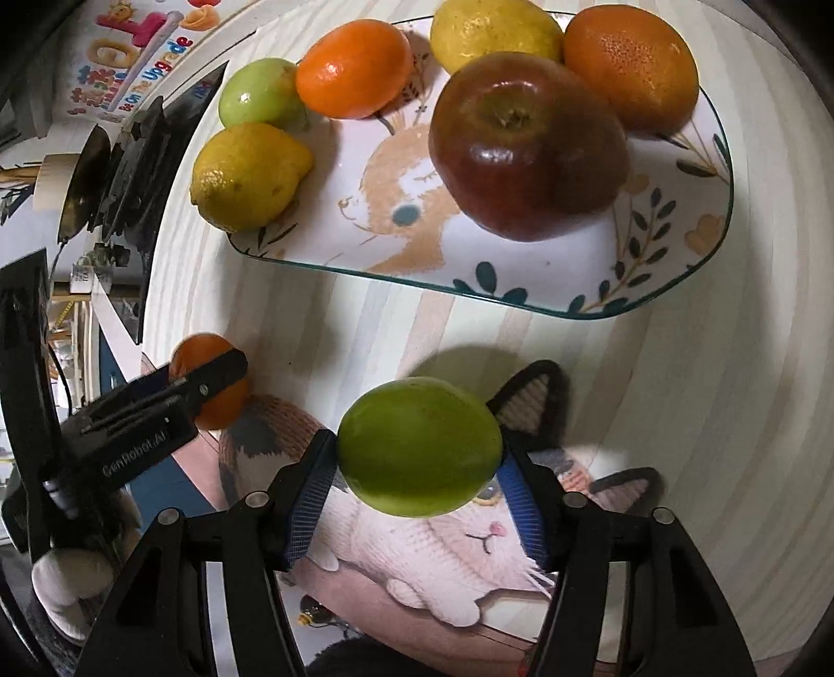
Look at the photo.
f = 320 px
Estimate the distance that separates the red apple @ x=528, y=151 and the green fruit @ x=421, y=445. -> 3.3 in
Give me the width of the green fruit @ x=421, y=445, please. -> 2.1 in
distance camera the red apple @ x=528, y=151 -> 2.5 in
